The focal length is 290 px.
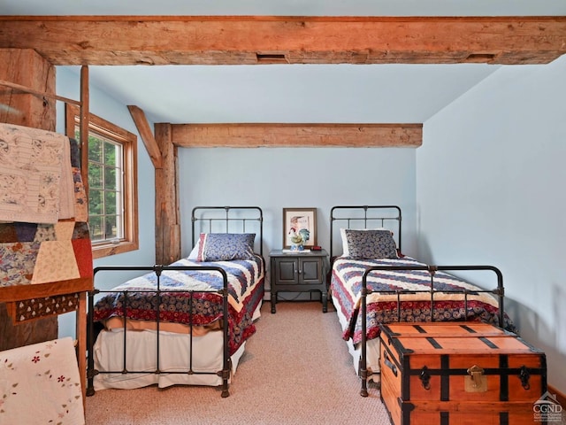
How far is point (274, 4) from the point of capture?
167 centimetres

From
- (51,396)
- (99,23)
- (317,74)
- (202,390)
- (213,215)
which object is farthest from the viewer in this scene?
(213,215)

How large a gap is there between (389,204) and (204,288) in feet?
9.50

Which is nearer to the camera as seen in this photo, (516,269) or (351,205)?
(516,269)

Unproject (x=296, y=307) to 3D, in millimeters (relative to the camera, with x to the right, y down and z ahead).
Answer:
(176, 1217, 3760)

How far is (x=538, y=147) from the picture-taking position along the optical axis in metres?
2.06

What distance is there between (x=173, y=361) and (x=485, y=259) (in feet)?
8.82

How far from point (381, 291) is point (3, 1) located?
2858mm

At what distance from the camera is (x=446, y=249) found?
3309 mm

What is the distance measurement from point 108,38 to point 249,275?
86.8 inches

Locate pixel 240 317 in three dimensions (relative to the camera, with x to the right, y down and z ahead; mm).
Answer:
(-331, 827, 2316)

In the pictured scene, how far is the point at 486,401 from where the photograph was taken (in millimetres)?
1524

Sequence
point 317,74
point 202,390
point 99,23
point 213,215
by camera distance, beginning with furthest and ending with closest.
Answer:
point 213,215, point 317,74, point 202,390, point 99,23

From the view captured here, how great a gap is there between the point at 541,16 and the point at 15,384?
3.47 metres

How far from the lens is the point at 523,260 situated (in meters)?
2.17

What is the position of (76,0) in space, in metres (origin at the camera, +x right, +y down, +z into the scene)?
(-1.14, -1.17, 1.62)

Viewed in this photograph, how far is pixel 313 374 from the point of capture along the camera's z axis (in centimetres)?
225

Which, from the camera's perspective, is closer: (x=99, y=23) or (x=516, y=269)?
(x=99, y=23)

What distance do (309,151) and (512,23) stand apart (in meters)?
2.55

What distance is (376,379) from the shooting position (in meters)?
2.10

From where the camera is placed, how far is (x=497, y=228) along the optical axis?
2438 millimetres

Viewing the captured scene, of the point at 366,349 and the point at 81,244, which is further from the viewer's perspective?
the point at 366,349

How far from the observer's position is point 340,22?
1.76 meters
